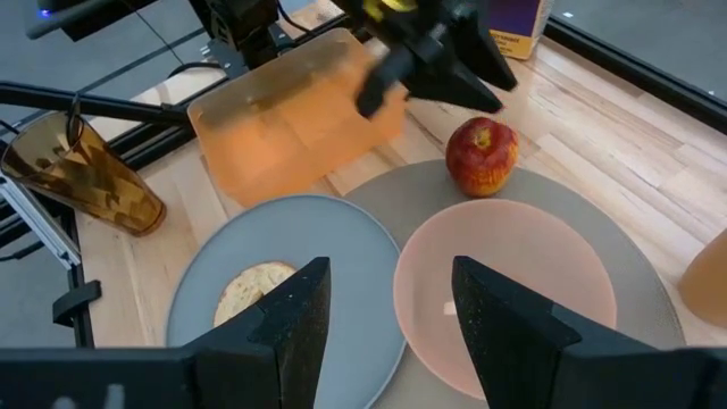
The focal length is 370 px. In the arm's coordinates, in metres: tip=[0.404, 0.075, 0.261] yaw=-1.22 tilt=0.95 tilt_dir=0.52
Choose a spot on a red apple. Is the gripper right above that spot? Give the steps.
Red apple: pixel (482, 157)
Where the gripper would land: (435, 374)
Error right in the image ≈ 0.066 m
Error up in the image ≈ 0.194 m
Image right, in the arm's axes = (cos(yaw), sin(yaw)) = (cos(-1.22), sin(-1.22)) = (0.344, -0.939)
Image up, in the arm's axes = (-sin(yaw), cos(yaw)) = (0.939, 0.344)
Move = error right * image right + error up * image up = 0.066 * (0.344, -0.939) + 0.194 * (0.939, 0.344) = (0.205, 0.005) m
Target = tip + move = (0.404, 0.075) + (0.205, 0.005) = (0.609, 0.080) m
Distance to move = sqrt(0.205^2 + 0.005^2) = 0.205 m
Lined up (within 0.02 m)? 0.205 >= 0.02, so no
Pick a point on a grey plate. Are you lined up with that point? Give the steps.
Grey plate: pixel (341, 244)
Where the gripper would land: (435, 374)
Error right in the image ≈ -0.094 m
Error up in the image ≈ 0.146 m
Image right, in the arm's axes = (cos(yaw), sin(yaw)) = (cos(-1.22), sin(-1.22)) = (0.344, -0.939)
Image up, in the arm's axes = (-sin(yaw), cos(yaw)) = (0.939, 0.344)
Move = error right * image right + error up * image up = -0.094 * (0.344, -0.939) + 0.146 * (0.939, 0.344) = (0.105, 0.138) m
Target = tip + move = (0.404, 0.075) + (0.105, 0.138) = (0.509, 0.213) m
Distance to move = sqrt(0.105^2 + 0.138^2) = 0.173 m
Lined up (within 0.02 m)? 0.173 >= 0.02, so no
